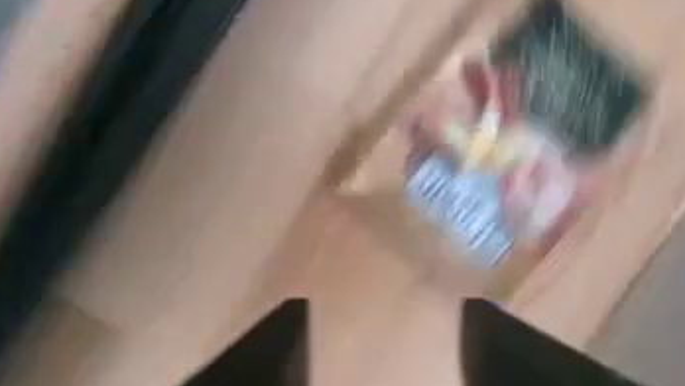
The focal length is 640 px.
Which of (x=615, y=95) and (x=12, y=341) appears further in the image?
(x=615, y=95)

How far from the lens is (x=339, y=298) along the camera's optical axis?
0.161 m

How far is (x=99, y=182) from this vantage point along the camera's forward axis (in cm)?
14.6

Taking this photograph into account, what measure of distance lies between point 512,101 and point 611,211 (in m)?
0.042

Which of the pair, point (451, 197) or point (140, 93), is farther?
point (451, 197)

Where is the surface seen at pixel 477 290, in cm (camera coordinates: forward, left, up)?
(16.8, -3.6, -2.6)

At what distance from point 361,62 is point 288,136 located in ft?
0.085

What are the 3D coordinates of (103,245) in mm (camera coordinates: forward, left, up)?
(150, 57, -12)

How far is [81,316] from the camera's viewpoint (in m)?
0.150

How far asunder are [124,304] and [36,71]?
5.7 cm

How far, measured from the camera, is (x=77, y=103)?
13.7 centimetres

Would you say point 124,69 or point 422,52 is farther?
point 422,52

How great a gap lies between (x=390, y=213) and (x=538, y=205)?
4.1cm

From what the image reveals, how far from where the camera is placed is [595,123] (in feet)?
0.565

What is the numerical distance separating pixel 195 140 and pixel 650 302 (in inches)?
5.18

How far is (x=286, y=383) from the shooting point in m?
0.077

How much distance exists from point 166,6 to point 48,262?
0.064 metres

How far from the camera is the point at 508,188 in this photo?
0.169m

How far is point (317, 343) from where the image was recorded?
16.1 centimetres

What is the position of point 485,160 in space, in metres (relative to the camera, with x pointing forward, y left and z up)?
(0.167, -0.037, 0.008)

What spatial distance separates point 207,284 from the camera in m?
0.155
